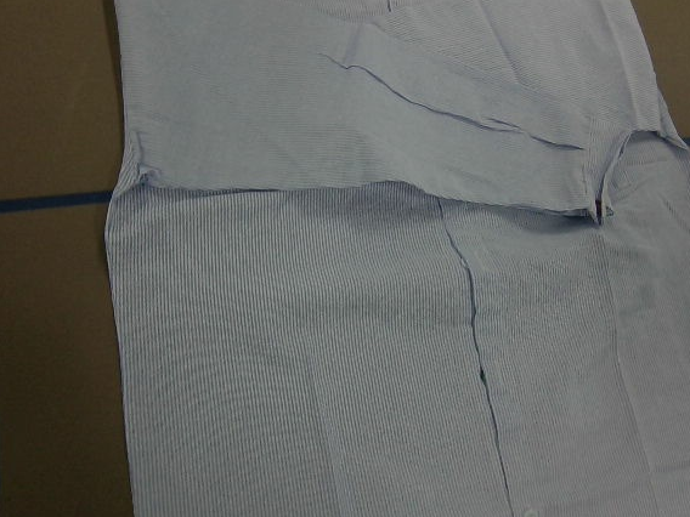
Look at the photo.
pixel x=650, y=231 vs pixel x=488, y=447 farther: Pixel x=650, y=231.
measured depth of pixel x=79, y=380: 38.1 cm.
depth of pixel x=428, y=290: 44.9 cm.
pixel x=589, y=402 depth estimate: 45.8 cm.
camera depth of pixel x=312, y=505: 38.7 cm.
